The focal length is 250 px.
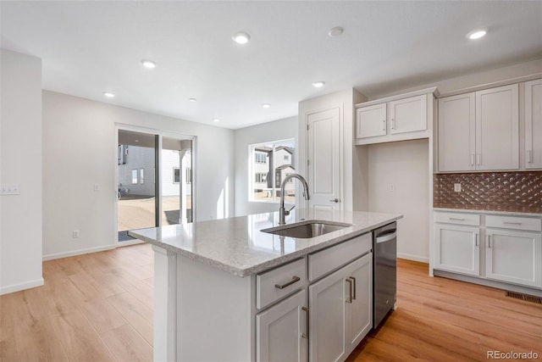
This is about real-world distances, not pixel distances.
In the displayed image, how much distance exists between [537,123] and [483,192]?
910mm

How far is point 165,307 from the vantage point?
4.20 ft

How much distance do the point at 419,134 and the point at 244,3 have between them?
101 inches

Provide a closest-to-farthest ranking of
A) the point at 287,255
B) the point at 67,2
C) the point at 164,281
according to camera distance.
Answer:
1. the point at 287,255
2. the point at 164,281
3. the point at 67,2

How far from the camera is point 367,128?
11.8 feet

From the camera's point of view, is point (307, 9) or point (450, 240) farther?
point (450, 240)

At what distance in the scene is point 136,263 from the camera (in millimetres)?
3650

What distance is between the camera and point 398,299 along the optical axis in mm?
2512

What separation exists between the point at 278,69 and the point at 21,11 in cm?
233

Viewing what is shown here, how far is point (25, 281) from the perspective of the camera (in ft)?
8.95

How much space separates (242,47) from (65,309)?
2999 millimetres

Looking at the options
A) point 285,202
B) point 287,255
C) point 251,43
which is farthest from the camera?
point 285,202

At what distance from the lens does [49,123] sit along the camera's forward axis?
3.80 meters

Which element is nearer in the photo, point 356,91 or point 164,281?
point 164,281

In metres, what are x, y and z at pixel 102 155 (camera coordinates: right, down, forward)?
(-2.89, -0.44, 4.34)

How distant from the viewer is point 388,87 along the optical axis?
3.65 metres

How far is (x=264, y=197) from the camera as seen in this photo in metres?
5.95

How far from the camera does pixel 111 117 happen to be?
443cm

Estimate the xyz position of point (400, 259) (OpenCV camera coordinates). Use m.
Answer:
(1.92, 1.16, 3.73)

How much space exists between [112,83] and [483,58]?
461 centimetres

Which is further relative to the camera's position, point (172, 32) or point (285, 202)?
point (285, 202)

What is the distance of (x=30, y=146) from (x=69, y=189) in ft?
4.72

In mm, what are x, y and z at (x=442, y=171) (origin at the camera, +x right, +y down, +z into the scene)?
(2172, -118, 3197)
